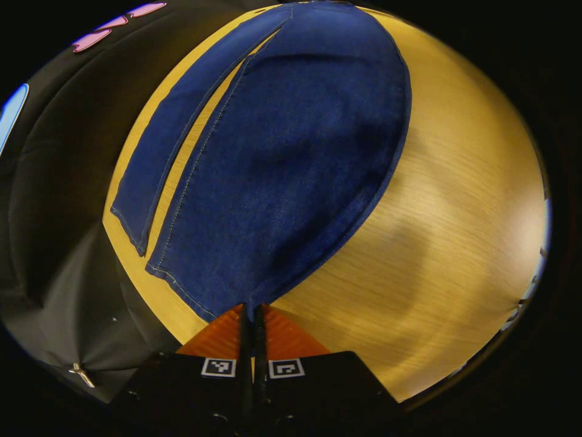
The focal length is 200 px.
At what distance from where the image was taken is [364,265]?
0.371ft

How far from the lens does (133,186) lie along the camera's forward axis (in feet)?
0.846

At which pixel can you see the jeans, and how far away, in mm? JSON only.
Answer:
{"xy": [270, 169], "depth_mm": 141}

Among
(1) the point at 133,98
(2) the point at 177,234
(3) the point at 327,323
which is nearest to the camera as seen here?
(3) the point at 327,323

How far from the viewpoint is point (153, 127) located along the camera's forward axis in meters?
0.256

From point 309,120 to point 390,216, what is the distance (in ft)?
0.315

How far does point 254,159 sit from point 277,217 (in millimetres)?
57

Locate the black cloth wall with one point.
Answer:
[51, 200]

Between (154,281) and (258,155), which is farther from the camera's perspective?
(154,281)

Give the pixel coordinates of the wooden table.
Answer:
[445,243]

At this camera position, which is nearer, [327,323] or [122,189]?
[327,323]

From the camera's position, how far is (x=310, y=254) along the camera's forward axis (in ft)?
0.409

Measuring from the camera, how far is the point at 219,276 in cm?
15.5

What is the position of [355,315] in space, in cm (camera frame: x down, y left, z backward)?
(7.1, -4.6, -11.0)

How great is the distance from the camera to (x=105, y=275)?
318 millimetres

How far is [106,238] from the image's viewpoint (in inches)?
13.87

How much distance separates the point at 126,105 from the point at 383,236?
23.50 inches

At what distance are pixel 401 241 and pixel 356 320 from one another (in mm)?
65

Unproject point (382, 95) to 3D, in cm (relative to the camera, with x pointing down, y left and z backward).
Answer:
(-10.0, -7.3, -10.3)

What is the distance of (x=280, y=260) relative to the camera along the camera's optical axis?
0.133 metres
